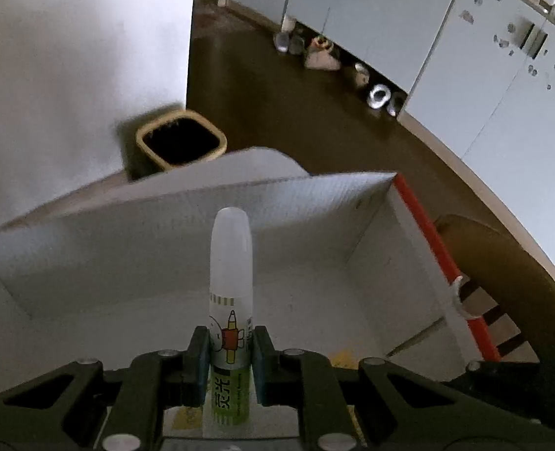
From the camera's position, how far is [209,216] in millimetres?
215

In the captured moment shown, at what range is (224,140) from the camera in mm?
1014

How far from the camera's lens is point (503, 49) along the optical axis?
48.05 inches

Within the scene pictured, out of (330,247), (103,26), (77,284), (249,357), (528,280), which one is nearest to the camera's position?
(249,357)

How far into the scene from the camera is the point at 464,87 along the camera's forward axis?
4.795 feet

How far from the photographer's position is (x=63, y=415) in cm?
5.5

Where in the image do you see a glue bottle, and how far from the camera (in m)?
[230,294], 0.117 m

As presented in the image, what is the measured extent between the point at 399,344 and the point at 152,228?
0.189 metres

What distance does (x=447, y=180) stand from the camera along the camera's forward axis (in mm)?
1671

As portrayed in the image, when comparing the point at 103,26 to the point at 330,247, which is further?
the point at 103,26

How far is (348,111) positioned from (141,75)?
118.0cm

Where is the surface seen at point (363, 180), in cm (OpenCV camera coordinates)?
(5.7, -3.0, 23.7)

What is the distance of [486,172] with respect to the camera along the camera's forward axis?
1.565m

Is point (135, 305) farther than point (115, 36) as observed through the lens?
No

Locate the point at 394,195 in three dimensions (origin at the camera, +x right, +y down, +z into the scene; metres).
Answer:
(0.080, -0.021, 0.240)

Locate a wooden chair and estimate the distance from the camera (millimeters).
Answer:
(528, 294), 350 millimeters

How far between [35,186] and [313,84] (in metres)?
1.514

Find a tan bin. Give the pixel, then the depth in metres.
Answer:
(181, 143), 1.101 metres

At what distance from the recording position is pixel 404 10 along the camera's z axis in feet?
4.877

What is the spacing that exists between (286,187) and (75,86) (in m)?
0.855
